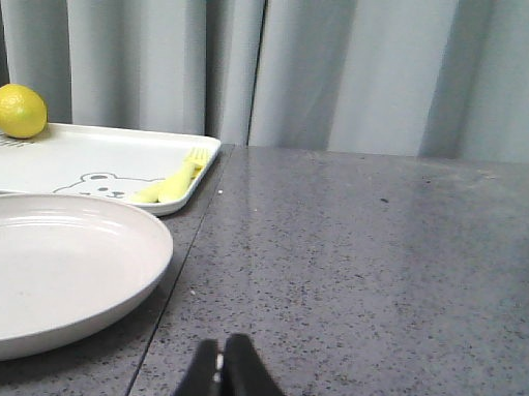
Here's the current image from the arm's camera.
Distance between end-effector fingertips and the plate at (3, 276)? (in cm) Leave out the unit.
25.7
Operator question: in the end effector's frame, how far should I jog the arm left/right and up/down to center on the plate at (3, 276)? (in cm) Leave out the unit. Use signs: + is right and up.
(-14.4, -6.9)
